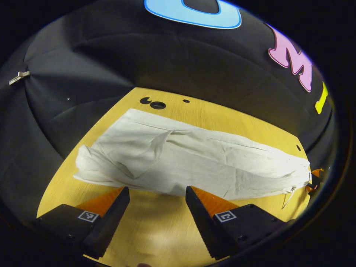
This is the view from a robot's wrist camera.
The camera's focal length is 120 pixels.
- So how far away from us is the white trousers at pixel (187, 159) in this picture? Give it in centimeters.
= 22.8
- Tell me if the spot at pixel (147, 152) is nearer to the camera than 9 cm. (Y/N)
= N
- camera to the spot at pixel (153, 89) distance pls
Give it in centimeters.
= 47.8
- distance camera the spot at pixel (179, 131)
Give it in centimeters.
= 27.6
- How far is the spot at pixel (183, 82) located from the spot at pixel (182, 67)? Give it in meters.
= 0.077
